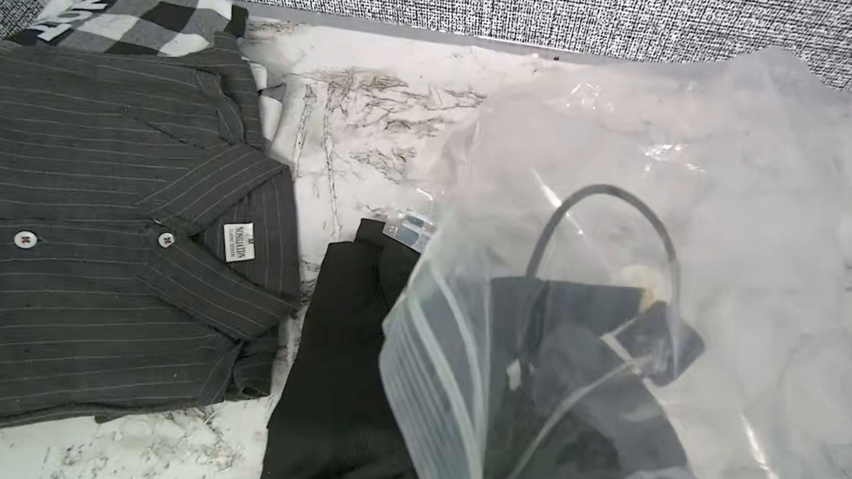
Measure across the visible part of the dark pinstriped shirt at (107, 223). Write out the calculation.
Real span ~ 29.6 cm
Opposite edges: (90, 53), (126, 413)
Span in pixels = sqrt((126 - 90)**2 + (413 - 53)**2) = 362 px
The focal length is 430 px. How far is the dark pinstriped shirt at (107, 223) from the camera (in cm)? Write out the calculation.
Distance from the camera = focal length * real span / span in pixels = 430 * 29.6 / 362 = 35.2 cm
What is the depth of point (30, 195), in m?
0.328
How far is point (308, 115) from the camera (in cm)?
44.9
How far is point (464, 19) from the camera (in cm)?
50.9
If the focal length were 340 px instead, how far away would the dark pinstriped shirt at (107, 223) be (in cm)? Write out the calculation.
Distance from the camera = focal length * real span / span in pixels = 340 * 29.6 / 362 = 27.8 cm
